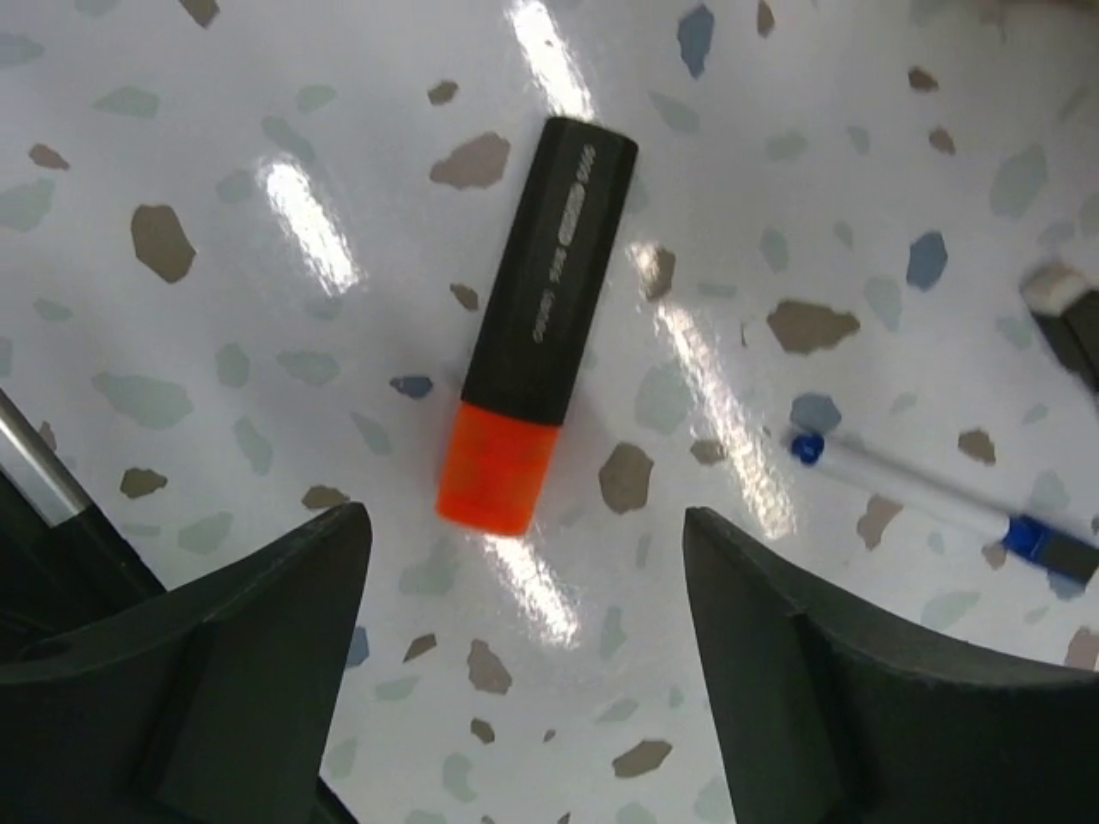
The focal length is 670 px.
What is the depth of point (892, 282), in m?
0.18
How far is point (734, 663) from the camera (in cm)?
11.0
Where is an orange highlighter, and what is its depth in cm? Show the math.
Pixel: (521, 378)
Opposite edges: (476, 527), (595, 125)
Size in the image = √((595 − 476)² + (527 − 125)²) = 419 px
Actual size ≈ 10.4 cm
Distance = focal length × actual size ÷ size in the image = 670 × 10.4 ÷ 419 = 16.6 cm
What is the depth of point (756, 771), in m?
0.10
